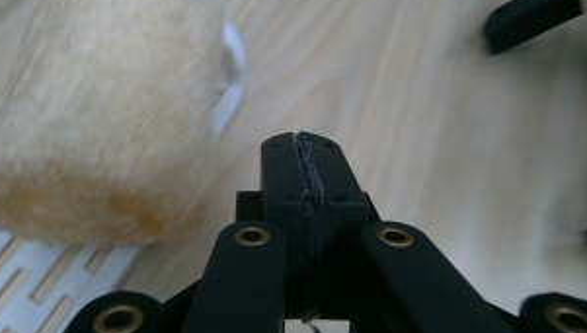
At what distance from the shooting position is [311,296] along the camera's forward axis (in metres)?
0.083

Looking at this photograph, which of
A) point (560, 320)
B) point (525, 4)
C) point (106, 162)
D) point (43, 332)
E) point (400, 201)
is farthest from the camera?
point (525, 4)

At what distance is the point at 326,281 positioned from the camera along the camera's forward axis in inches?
3.27

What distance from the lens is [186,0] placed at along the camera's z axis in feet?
0.396

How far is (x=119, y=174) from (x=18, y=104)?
0.030 metres

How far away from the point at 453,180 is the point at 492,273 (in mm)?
38

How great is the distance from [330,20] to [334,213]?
0.499 ft

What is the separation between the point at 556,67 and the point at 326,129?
0.124 m

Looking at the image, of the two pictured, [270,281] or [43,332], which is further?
[43,332]

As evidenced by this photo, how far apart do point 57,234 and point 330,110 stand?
116 mm

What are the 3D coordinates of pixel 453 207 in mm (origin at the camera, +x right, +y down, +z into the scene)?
(62, 16, 172)

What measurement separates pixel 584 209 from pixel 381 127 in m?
0.086

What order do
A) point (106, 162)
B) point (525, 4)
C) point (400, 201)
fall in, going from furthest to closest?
point (525, 4), point (400, 201), point (106, 162)

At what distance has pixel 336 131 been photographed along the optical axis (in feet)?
0.592

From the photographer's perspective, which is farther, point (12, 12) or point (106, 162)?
point (12, 12)

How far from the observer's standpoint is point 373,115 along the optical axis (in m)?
0.187

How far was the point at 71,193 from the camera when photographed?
0.104 m

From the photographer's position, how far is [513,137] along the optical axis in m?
0.192

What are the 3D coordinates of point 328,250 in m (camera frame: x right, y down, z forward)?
(0.006, 0.016, 0.082)

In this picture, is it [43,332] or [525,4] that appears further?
[525,4]

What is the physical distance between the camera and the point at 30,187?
0.101 metres

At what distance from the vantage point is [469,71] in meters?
0.206

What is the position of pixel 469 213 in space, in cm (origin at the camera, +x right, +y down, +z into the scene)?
(6.8, 1.8, 17.2)
